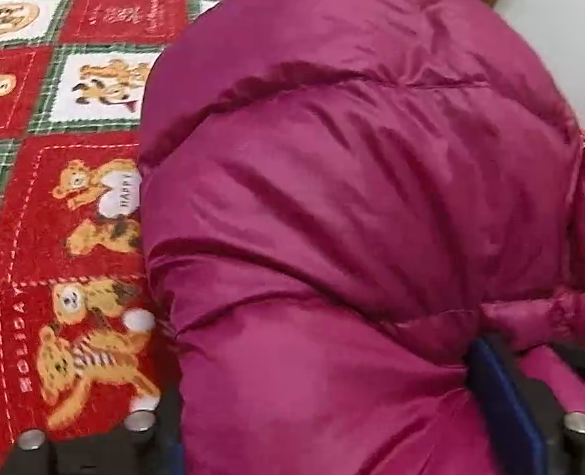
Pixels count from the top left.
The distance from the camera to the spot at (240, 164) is 96 mm.
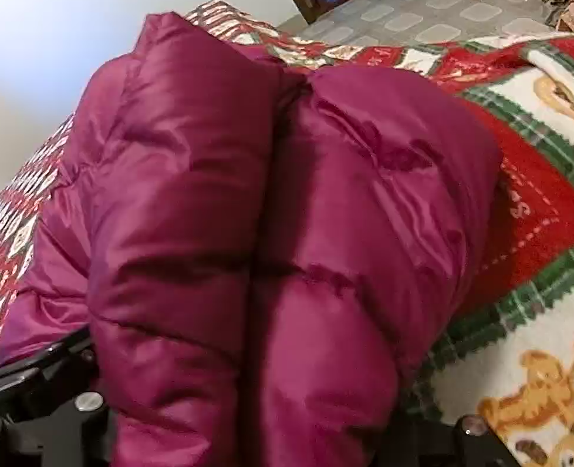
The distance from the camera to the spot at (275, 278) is 73 mm.
